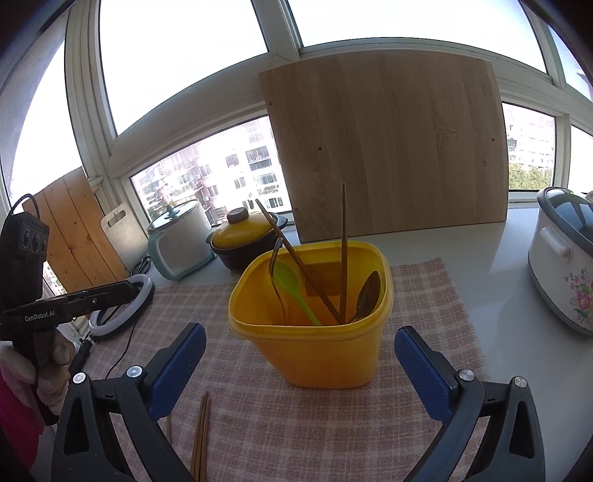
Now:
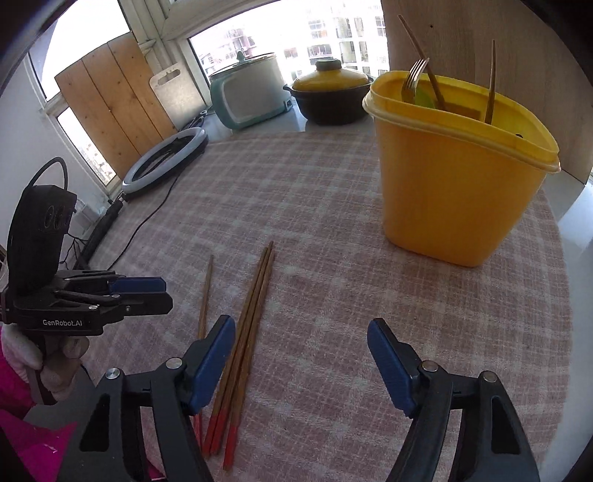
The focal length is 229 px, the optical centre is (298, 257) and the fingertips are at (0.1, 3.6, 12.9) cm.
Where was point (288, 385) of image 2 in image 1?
out of view
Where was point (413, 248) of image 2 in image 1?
[306, 385]
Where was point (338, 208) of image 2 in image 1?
[251, 360]
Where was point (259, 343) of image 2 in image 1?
[209, 460]
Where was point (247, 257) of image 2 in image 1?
[192, 403]
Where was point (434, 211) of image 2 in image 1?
[299, 369]
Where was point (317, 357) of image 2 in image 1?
[247, 467]
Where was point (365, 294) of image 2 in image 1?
[273, 423]
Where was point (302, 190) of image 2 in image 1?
[225, 346]
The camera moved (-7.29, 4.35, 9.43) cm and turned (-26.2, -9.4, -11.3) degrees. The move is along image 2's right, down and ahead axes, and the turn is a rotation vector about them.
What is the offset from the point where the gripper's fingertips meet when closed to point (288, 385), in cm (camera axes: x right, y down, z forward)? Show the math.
Match in image 1: out of view, so can't triangulate
Estimated depth ≈ 16.4 cm
Right of the camera ≈ -0.8 cm
Down from the camera ≈ 10.3 cm
From the fingertips = (right, down, depth) - fingertips = (-0.8, 10.3, 16.4) - (0.1, 3.6, 12.9) = (-0.9, 6.7, 3.5) cm
Between the fingers? no
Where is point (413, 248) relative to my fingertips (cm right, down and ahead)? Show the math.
Match in image 1: (306, 385)
Lens distortion: too large to triangulate
Estimated depth ≈ 19.5 cm
Right of the camera ≈ 10.8 cm
Down from the camera ≈ -0.8 cm
From the fingertips = (right, down, depth) - fingertips = (10.8, -0.8, 19.5) - (0.1, 3.6, 12.9) = (10.7, -4.4, 6.6) cm
Between the fingers? no
